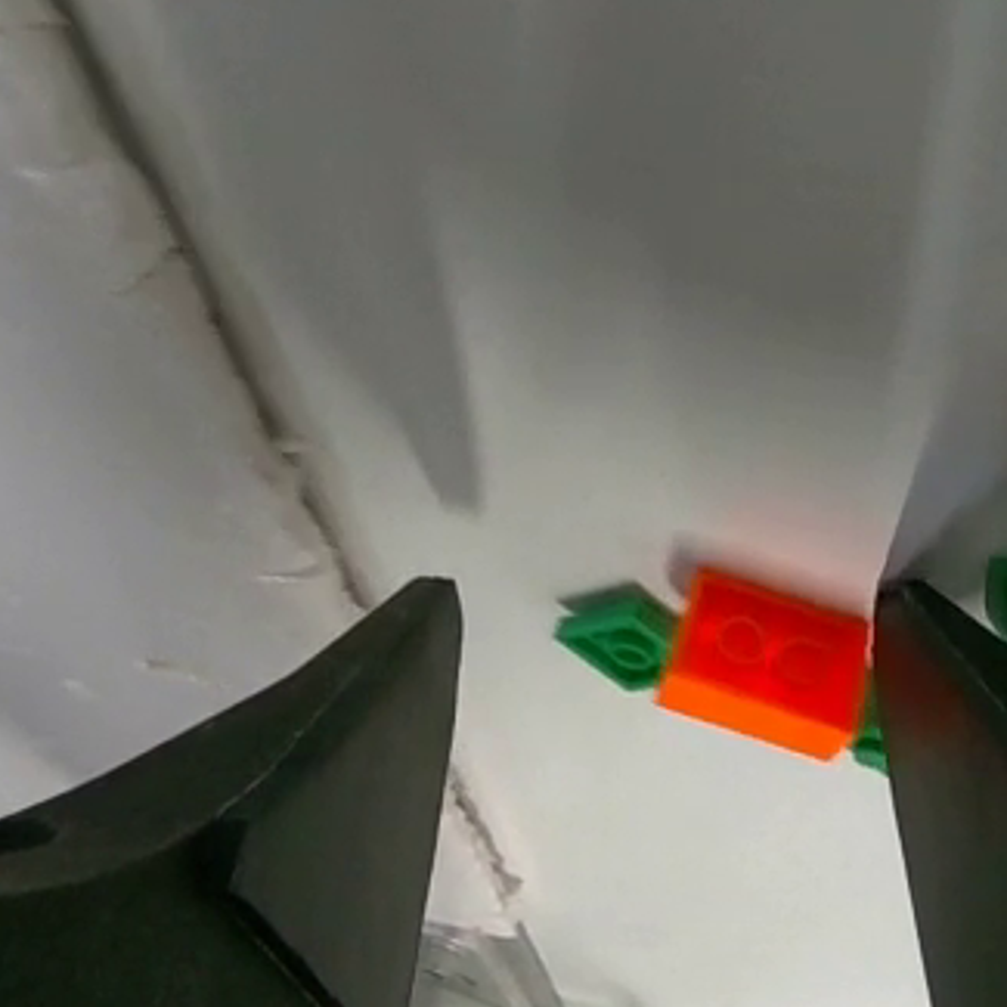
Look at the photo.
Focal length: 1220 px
width of the orange brick at (766, 667) ... 2.4 cm
the green curved brick at (615, 630) depth from viewpoint ... 16.6 cm
